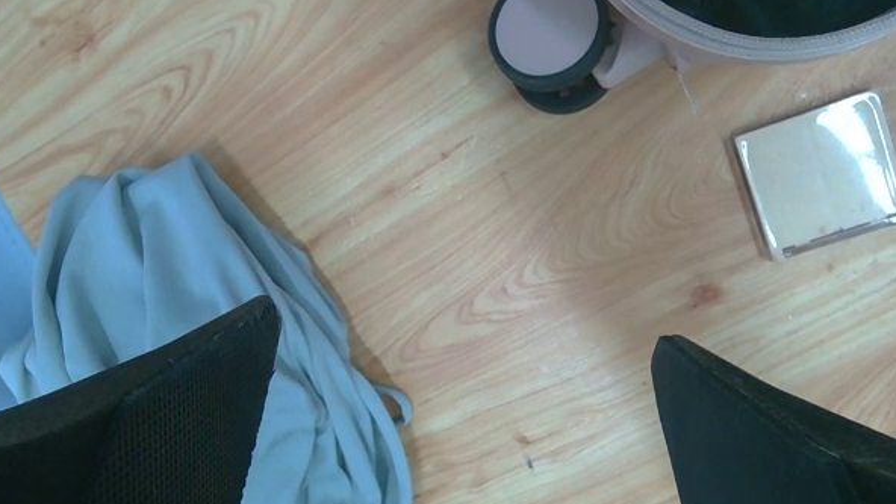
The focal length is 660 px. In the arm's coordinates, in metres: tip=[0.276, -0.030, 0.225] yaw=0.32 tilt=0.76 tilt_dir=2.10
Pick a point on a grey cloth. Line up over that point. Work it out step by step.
Grey cloth: at (162, 255)
Where the gripper would land: (543, 239)
Offset right in the picture ≈ -0.193 m
Offset up in the picture ≈ -0.009 m
Picture right, in the arm's axes = (cos(yaw), sin(yaw)) = (cos(0.32), sin(0.32)) = (0.949, 0.315)
Picture up, in the arm's axes = (-sin(yaw), cos(yaw)) = (-0.315, 0.949)
Move = offset right * picture right + offset up * picture up = -0.193 * (0.949, 0.315) + (-0.009) * (-0.315, 0.949) = (-0.180, -0.069) m
Target = tip + move = (0.276, -0.030) + (-0.180, -0.069) = (0.096, -0.099) m
Length of the move = sqrt((-0.180)^2 + (-0.069)^2) = 0.193 m
Already lined up (within 0.02 m)? 0.193 >= 0.02, so no
